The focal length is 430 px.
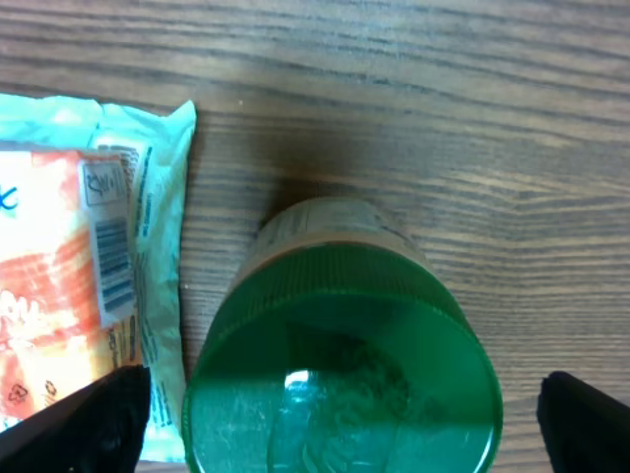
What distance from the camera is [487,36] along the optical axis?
0.460 ft

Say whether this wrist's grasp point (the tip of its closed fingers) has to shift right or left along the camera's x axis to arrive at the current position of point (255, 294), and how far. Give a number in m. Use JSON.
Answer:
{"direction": "left", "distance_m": 0.018}

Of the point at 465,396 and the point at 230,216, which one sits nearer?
the point at 465,396

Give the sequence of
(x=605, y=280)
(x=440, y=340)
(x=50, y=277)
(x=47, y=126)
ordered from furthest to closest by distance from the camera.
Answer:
(x=605, y=280) → (x=47, y=126) → (x=50, y=277) → (x=440, y=340)

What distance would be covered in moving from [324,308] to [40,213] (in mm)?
80

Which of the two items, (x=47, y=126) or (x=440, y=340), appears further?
(x=47, y=126)

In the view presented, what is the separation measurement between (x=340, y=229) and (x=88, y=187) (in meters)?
0.065

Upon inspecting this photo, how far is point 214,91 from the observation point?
148 mm

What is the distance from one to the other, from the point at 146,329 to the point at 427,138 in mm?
117

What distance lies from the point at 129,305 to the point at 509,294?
139 mm

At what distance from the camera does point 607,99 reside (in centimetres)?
14.5

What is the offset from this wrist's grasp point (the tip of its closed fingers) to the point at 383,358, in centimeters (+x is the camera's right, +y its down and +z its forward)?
(0.6, -1.3, -2.0)

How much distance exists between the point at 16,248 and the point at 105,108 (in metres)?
0.058

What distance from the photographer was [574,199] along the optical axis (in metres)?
0.155

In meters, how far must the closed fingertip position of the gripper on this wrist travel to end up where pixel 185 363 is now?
0.103

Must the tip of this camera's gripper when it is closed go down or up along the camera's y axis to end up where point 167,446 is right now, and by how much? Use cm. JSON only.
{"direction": "down", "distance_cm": 4.5}

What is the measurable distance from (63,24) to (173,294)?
0.097m

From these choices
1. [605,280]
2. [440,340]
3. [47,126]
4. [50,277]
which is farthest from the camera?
[605,280]

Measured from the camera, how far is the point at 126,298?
0.419ft

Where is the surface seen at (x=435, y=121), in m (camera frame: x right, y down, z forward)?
(0.043, -0.041, 0.149)

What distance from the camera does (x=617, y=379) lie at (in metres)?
0.177

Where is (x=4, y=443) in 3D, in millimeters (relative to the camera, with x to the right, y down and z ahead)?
(-44, 30, 64)

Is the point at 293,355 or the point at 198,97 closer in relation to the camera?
the point at 293,355

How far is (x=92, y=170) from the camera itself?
11.3 cm

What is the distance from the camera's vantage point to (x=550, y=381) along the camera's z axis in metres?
0.089

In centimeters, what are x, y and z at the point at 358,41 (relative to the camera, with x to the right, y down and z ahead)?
(1.5, -6.6, 14.2)

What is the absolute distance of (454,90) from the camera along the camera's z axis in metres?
0.145
